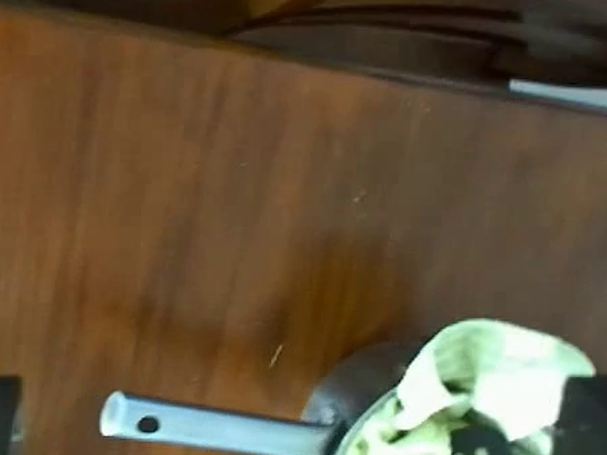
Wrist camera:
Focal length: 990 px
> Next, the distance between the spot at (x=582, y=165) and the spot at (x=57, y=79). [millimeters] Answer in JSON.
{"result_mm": 353}
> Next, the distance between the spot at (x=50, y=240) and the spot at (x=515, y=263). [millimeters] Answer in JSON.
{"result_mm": 316}
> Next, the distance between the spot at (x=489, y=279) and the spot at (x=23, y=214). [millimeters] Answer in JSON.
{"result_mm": 317}
